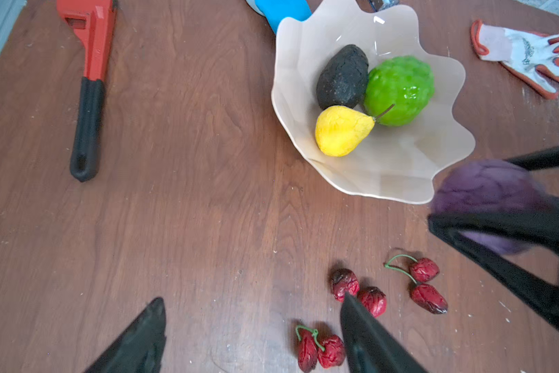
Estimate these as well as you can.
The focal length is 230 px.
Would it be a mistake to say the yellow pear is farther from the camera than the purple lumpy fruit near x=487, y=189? No
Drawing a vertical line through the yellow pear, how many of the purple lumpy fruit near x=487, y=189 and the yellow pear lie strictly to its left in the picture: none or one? None
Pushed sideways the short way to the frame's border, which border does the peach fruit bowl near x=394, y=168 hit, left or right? Right
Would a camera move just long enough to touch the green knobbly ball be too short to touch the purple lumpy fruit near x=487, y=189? No
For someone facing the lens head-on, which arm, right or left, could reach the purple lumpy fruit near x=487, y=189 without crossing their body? Left
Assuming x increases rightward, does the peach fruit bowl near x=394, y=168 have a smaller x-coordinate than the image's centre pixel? No
